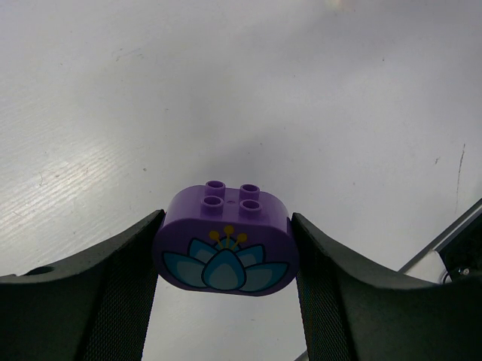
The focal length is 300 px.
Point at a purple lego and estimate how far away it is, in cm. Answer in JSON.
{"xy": [223, 241], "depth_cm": 11.4}
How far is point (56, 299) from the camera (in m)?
0.061
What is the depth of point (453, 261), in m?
0.397
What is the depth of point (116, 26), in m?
0.280
